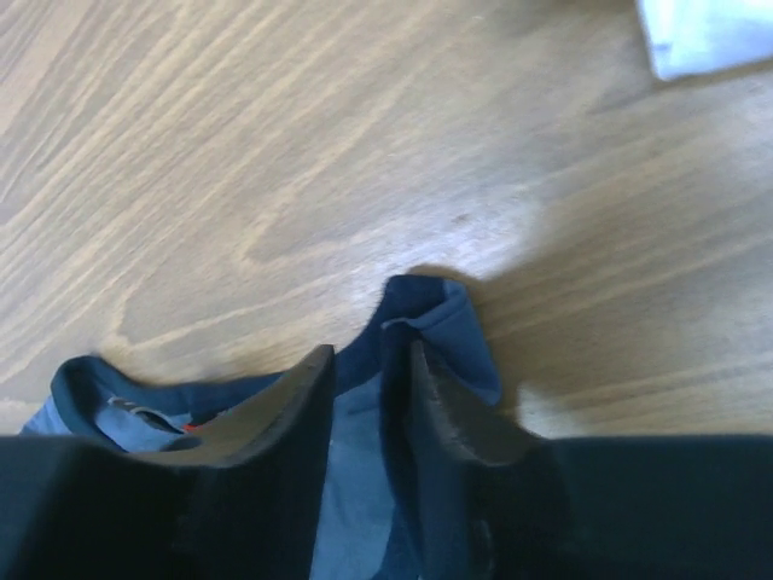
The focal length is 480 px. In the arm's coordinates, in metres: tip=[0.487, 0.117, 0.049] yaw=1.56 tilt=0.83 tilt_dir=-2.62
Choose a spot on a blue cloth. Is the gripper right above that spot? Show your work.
Blue cloth: pixel (364, 544)
Spot straight below the gripper: (391, 344)
Error right in the picture ≈ -0.019 m
Error up in the picture ≈ -0.089 m
Picture right, in the arm's axes = (cos(yaw), sin(yaw)) = (cos(1.56), sin(1.56)) = (0.011, 1.000)
Picture up, in the arm's axes = (-sin(yaw), cos(yaw)) = (-1.000, 0.011)
Move = error right * picture right + error up * picture up = -0.019 * (0.011, 1.000) + (-0.089) * (-1.000, 0.011) = (0.089, -0.020) m
Target = tip + move = (0.487, 0.117) + (0.089, -0.020) = (0.576, 0.097) m
Length of the move = sqrt(0.089^2 + (-0.020)^2) = 0.091 m
Lined up (within 0.02 m)? 0.091 >= 0.02, so no
